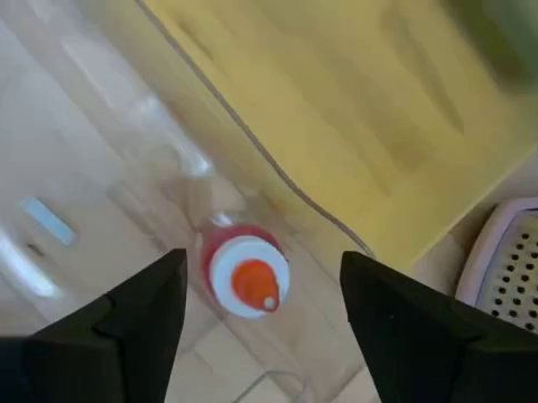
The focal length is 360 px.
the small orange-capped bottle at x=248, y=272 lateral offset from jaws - 5 millimeters left
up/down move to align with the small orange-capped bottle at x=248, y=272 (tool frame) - 9 millimeters down
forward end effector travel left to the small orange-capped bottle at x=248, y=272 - 10 millimeters
